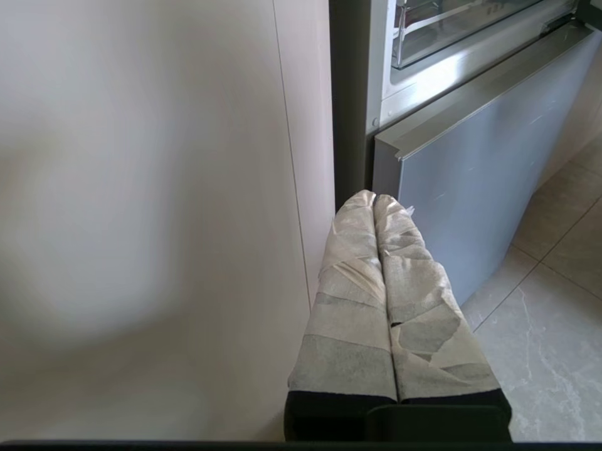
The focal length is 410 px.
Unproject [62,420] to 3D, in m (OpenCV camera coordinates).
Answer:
(-0.270, 0.223, 0.490)

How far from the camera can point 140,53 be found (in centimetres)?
31.8

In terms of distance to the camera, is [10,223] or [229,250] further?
[229,250]

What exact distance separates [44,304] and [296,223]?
0.975ft

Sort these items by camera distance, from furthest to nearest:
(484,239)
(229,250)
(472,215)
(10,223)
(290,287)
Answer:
1. (484,239)
2. (472,215)
3. (290,287)
4. (229,250)
5. (10,223)

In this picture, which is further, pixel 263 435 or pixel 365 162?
pixel 263 435

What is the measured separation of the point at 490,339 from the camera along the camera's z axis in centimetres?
114.7

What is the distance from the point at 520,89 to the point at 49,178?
0.623m

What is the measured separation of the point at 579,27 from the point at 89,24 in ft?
2.676

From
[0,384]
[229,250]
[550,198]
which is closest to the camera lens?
[0,384]

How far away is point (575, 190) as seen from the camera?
4.975 feet

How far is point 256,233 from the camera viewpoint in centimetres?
52.6

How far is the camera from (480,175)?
0.695 metres

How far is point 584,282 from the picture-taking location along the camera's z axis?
4.097 ft

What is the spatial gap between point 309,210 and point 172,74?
0.907 feet

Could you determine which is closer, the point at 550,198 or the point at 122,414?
the point at 122,414

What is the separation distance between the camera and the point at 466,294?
1.122 meters

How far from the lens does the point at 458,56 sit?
57.2 cm

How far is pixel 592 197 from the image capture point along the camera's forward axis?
148.7 cm

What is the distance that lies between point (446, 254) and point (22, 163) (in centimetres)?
70.9

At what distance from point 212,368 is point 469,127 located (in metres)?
0.520

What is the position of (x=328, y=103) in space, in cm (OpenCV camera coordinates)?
(3.2, -14.2, 47.9)

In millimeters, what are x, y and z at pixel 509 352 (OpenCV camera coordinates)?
(591, 362, 1118)
